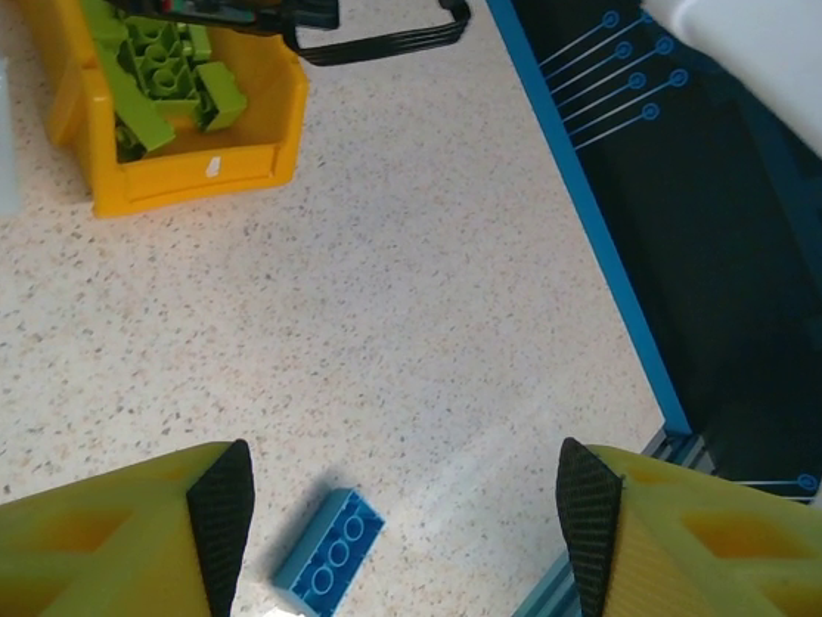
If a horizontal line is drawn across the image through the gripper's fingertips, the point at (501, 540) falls below it.
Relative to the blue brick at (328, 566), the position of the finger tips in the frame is higher.
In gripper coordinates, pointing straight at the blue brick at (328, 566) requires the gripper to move down.
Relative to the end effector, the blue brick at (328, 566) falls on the left.
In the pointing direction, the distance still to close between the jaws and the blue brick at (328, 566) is 0.138 metres.
